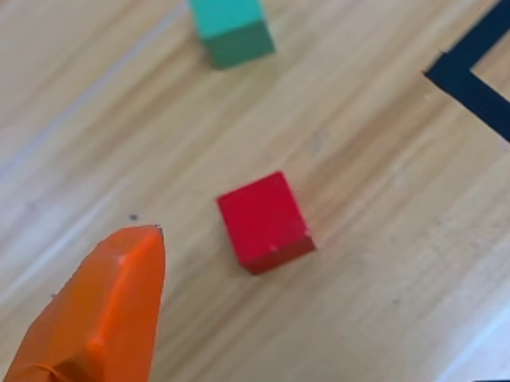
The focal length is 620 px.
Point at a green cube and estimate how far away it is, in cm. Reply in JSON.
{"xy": [225, 5], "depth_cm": 36.8}
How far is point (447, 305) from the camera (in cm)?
34.4
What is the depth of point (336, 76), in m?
0.390
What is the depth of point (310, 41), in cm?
39.9
